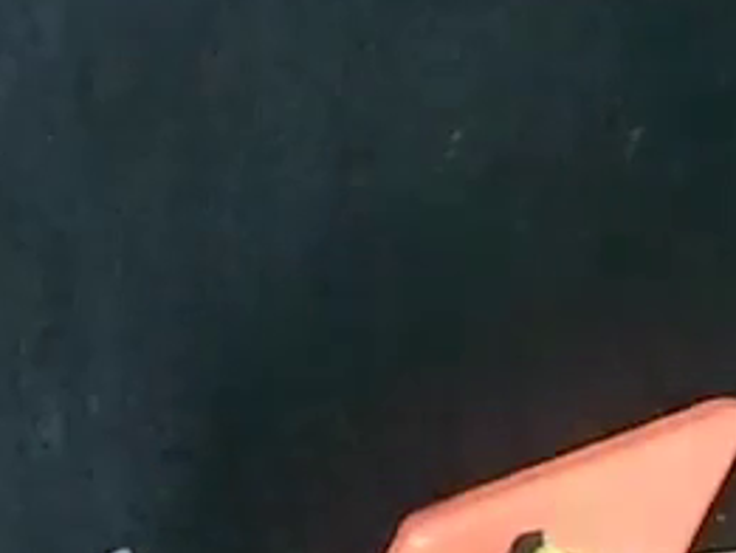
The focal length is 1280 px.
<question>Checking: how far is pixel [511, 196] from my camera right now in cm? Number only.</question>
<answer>12.4</answer>
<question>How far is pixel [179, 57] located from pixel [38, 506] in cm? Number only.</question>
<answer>4.6</answer>
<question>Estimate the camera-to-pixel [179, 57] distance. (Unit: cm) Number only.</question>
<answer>12.2</answer>
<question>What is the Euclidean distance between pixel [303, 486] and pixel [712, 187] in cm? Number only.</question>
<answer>4.7</answer>
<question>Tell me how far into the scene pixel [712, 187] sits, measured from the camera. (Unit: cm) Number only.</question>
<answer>12.5</answer>
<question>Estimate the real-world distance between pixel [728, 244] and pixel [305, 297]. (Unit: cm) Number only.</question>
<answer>3.9</answer>
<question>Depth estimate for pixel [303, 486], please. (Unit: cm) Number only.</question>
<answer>12.5</answer>
